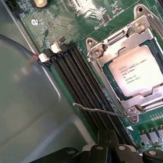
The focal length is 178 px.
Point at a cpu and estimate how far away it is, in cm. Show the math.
Position in the image: (138, 71)
Edge pixels: (117, 83), (156, 61)
Size in pixels = √((156 − 117)² + (83 − 61)²) = 45 px
Real size ≈ 4.3 cm
Depth = focal length × real size ÷ size in pixels = 178 × 4.3 ÷ 45 = 17.0 cm
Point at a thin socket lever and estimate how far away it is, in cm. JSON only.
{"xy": [95, 110], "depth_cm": 20.6}
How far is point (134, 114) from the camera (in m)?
0.187
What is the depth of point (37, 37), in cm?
20.8
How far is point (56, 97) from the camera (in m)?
0.210
